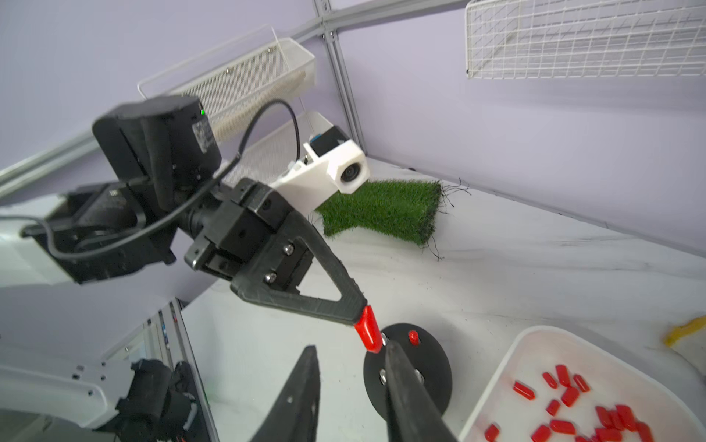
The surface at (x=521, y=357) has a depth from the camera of 35.3cm.
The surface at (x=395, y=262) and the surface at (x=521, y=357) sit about 25.7cm from each other.
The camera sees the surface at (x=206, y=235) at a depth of 15.6cm.
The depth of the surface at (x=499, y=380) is 31.5cm.
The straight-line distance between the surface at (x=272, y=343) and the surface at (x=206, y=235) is 42.3cm.
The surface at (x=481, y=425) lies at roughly 32.0cm from the camera.
